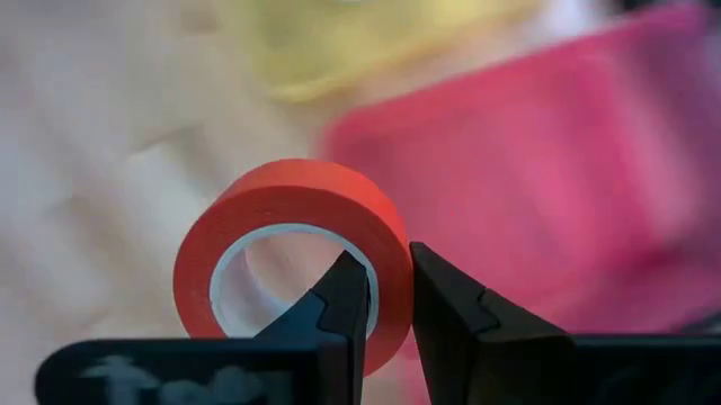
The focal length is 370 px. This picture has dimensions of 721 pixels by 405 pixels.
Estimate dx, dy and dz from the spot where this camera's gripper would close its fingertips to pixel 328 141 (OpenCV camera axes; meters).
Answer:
(-0.031, -0.060, 0.144)

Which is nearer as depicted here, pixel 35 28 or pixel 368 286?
pixel 368 286

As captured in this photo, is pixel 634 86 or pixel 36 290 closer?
pixel 36 290

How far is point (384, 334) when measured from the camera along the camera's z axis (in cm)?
9.8

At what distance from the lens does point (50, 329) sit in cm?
23.0

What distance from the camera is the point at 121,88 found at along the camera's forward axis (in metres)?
0.234

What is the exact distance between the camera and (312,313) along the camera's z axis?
6.7 centimetres

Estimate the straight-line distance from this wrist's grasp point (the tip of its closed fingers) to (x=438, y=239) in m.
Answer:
0.164

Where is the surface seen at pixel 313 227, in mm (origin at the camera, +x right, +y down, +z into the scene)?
(-11, 7, 91)

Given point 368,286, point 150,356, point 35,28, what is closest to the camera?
point 150,356

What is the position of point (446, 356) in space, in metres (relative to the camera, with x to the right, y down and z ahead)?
(0.018, 0.033, 0.077)

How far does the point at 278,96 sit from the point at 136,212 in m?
0.119

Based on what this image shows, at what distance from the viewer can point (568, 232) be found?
0.918 ft

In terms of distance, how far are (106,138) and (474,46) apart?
0.846ft

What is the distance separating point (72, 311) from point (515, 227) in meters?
0.305

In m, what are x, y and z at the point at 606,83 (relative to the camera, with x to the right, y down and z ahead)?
(0.192, -0.091, 0.282)

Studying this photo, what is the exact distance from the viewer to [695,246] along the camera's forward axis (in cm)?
28.9

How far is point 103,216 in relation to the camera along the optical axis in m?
0.233

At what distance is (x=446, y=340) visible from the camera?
77 millimetres

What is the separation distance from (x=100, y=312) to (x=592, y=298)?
0.349 meters

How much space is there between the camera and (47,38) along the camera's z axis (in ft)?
0.744

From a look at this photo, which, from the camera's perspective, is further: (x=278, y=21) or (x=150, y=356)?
(x=278, y=21)

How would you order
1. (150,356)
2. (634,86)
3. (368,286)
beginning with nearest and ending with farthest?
(150,356)
(368,286)
(634,86)

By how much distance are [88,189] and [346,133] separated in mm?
169

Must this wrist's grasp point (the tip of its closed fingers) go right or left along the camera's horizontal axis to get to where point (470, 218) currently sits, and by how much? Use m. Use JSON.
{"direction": "right", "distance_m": 0.071}

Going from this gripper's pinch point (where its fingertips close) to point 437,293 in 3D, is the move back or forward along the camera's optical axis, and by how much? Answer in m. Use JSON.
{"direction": "back", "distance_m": 0.029}
